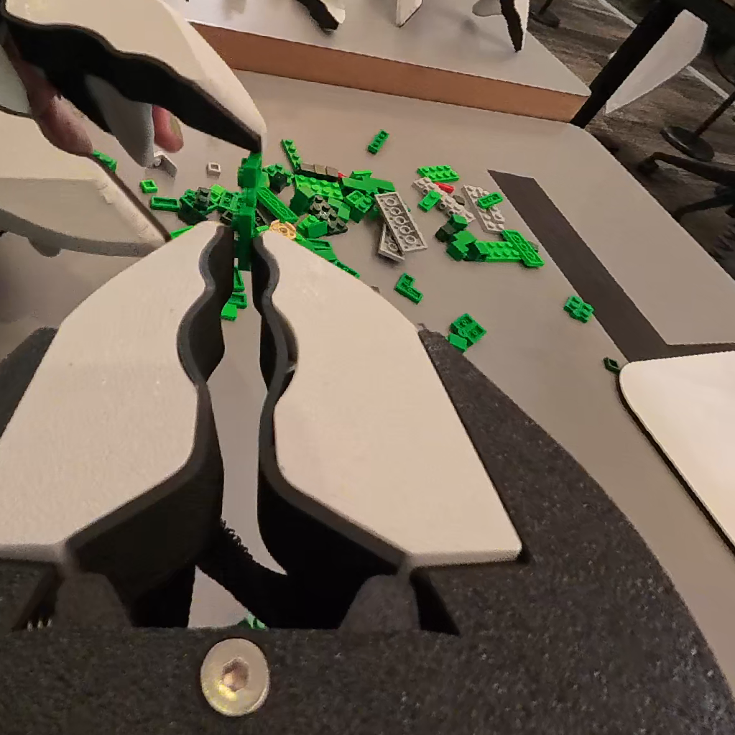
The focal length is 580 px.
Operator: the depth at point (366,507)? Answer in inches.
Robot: 2.9 inches
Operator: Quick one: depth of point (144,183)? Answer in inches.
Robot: 11.7 inches
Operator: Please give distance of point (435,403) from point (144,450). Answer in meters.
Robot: 0.041 meters
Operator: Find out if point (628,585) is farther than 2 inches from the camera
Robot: yes
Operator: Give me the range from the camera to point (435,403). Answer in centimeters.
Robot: 8.7 centimeters
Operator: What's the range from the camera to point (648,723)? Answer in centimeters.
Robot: 6.2 centimeters
